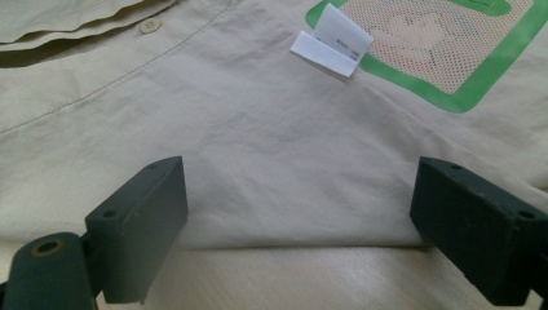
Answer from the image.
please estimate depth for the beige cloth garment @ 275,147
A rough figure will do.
Around 11 centimetres
